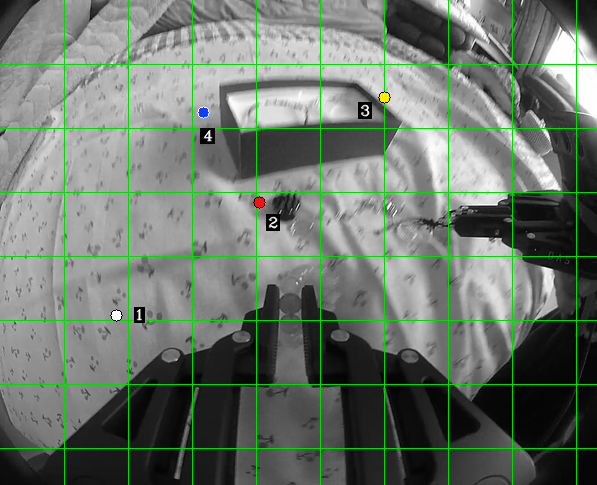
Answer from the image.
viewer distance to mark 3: 32.7 centimeters
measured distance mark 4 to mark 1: 23.9 centimeters
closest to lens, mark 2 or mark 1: mark 1
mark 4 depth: 23.9 centimeters
